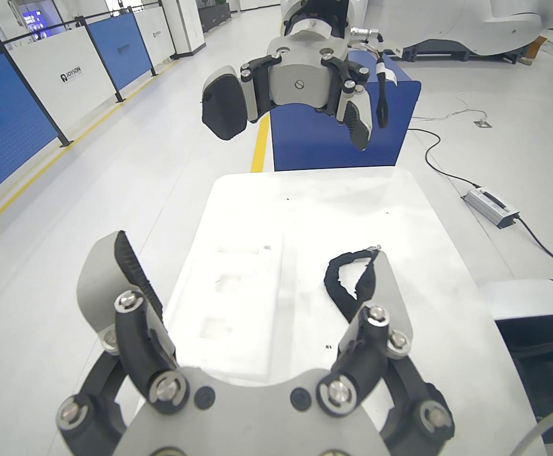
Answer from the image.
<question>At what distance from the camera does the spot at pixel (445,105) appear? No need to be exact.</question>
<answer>236 centimeters.</answer>
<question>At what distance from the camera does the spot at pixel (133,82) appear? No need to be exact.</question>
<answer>397 centimeters.</answer>
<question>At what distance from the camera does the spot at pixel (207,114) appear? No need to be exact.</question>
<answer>20 centimeters.</answer>
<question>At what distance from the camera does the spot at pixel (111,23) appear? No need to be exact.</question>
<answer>318 centimeters.</answer>
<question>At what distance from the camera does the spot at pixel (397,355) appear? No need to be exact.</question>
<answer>8 centimeters.</answer>
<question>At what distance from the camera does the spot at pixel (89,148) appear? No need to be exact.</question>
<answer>242 centimeters.</answer>
